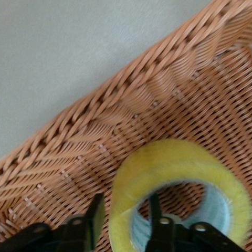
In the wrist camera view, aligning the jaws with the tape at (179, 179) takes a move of 3.9 centimetres right and 2.9 centimetres up.
